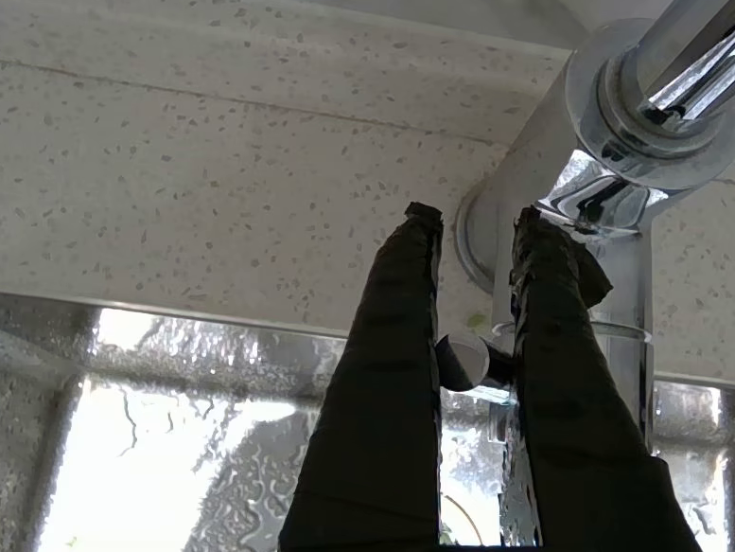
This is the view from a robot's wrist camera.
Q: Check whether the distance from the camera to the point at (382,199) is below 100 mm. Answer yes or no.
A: No
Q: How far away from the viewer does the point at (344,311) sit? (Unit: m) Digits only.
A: 0.232
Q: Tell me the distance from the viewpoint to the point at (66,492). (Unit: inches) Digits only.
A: 15.4
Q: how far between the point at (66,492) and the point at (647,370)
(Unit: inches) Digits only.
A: 14.3
